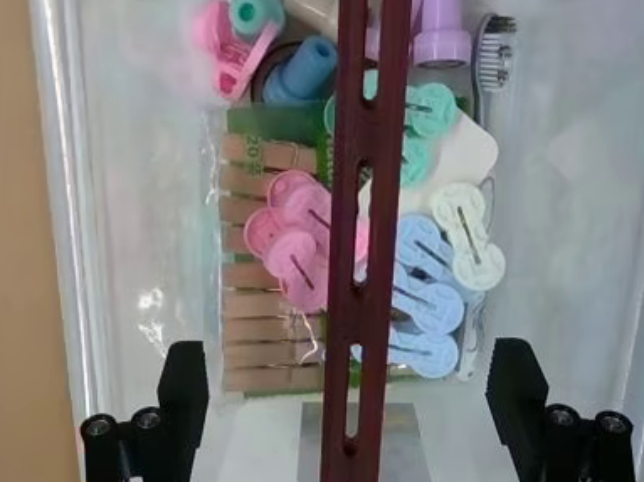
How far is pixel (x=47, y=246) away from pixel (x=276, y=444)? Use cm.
20.4 cm
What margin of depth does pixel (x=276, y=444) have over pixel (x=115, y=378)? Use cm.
10.0 cm
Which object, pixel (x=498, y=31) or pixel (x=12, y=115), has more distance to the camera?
Pixel (x=12, y=115)
